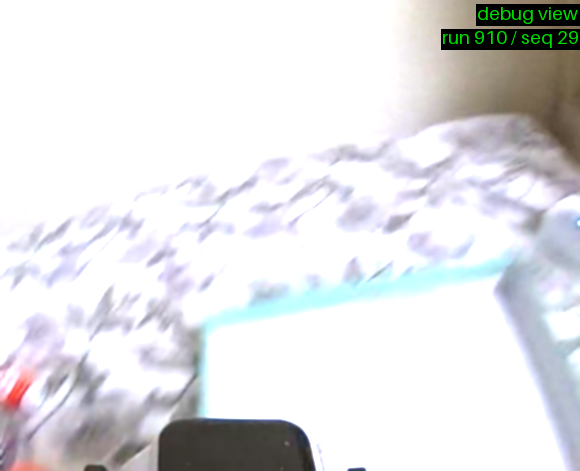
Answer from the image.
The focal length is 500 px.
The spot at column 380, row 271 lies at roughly 39.1cm from the camera.
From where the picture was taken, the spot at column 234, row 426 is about 10.8cm away.
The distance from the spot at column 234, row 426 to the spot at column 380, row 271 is 29.6cm.
